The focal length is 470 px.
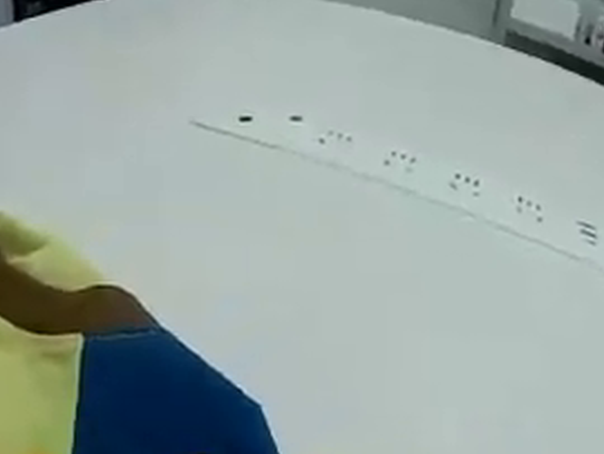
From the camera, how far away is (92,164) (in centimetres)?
24.2

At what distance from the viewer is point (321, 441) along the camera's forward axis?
13.1cm

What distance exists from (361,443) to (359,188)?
148 millimetres

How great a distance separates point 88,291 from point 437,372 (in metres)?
0.125

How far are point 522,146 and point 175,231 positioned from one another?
0.931 feet

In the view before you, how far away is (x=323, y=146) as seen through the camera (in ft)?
0.948

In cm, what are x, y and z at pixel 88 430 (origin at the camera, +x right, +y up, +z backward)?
(-5.8, -5.7, -11.2)

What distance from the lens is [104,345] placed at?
0.130 metres

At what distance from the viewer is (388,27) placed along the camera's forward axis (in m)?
0.664

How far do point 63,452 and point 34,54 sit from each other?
0.451 m

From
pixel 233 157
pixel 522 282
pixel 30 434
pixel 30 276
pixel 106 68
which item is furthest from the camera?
pixel 106 68

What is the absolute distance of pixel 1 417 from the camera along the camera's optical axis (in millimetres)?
111

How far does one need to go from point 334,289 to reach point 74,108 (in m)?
0.236

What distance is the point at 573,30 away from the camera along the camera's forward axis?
147.7cm

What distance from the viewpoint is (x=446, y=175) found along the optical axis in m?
0.281

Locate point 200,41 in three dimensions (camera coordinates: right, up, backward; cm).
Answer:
(-10.4, 20.2, -47.4)

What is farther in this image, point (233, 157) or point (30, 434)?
point (233, 157)

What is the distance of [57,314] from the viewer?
0.141 meters

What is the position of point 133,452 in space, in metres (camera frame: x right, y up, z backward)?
(-0.043, -0.060, -0.109)

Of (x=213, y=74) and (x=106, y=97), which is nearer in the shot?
(x=106, y=97)

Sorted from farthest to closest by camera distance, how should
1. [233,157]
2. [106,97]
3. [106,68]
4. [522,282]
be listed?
[106,68] > [106,97] > [233,157] > [522,282]

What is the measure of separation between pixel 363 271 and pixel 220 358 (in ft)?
0.246

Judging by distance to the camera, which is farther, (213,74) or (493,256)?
(213,74)
